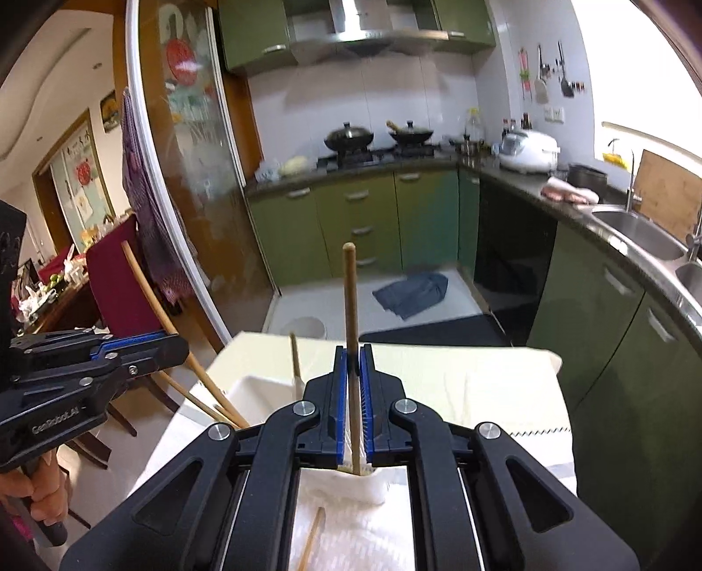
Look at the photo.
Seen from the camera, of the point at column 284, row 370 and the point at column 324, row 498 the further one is the point at column 284, row 370.
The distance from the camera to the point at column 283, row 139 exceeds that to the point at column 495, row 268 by 20.8 inches.
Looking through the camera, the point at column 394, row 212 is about 61.2 inches away.
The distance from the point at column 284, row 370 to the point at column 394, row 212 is 52.2 inches.
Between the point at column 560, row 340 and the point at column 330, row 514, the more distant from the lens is the point at column 560, row 340.
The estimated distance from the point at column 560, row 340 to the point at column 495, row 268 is 22.3 inches.
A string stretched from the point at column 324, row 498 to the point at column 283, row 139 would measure 81.4 inches.
